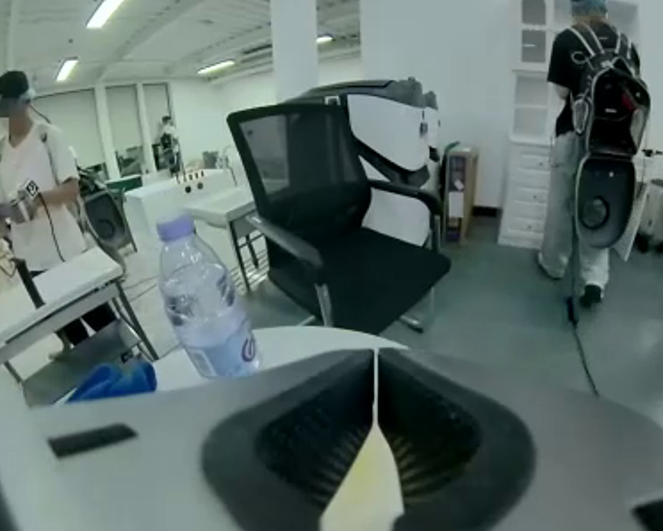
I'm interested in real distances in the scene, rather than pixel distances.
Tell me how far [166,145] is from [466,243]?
544.6cm

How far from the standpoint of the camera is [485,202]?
6.737 feet

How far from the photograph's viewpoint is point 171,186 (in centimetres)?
314.4

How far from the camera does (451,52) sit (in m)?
1.546

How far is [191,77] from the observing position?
440.0cm

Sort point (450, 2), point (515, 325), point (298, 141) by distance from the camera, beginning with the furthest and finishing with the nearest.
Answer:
point (450, 2) > point (515, 325) > point (298, 141)

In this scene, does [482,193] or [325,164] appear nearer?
[325,164]

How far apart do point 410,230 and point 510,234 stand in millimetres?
922

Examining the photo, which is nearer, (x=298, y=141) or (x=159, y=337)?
(x=298, y=141)

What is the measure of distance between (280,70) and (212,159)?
369.1cm

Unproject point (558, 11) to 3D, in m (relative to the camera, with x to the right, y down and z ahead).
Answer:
(1.482, -1.661, 0.877)

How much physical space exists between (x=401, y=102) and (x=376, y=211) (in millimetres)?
479

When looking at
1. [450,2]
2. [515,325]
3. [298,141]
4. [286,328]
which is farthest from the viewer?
[450,2]

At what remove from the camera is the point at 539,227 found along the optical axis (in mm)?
1446

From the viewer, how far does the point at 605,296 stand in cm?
106.4

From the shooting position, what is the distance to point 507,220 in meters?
1.559

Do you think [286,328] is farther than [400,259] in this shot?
No

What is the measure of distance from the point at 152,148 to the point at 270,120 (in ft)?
17.935

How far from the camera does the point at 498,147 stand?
1.755 m

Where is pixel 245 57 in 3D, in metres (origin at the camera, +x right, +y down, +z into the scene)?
(-1.732, -3.664, 3.954)

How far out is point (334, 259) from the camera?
3.114ft

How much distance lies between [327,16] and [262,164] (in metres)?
3.857

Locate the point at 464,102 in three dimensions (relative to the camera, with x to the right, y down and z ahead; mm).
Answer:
(1045, -1293, 1711)
